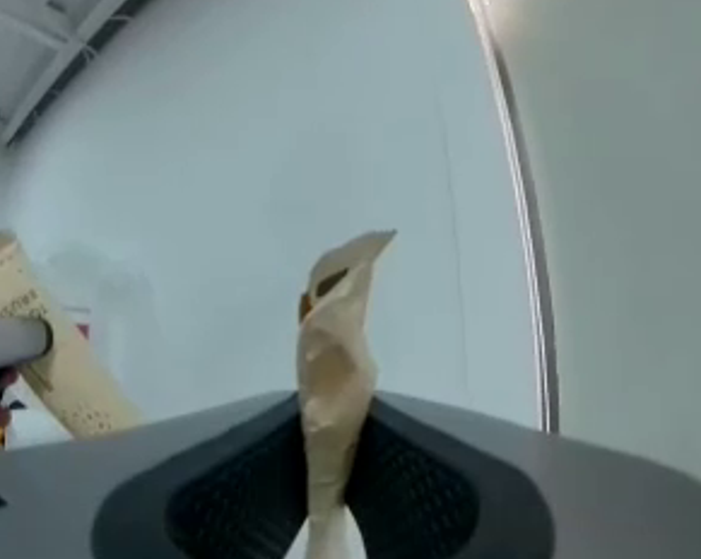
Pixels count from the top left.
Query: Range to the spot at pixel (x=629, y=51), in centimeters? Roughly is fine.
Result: 57cm
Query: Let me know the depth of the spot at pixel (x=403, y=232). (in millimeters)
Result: 597mm
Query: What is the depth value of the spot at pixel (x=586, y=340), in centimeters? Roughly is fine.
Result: 61cm
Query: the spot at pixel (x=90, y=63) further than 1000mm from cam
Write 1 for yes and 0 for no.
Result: 1
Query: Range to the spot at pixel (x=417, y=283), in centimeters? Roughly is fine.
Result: 58cm
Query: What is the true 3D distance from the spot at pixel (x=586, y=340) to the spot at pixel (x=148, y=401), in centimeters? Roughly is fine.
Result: 104cm
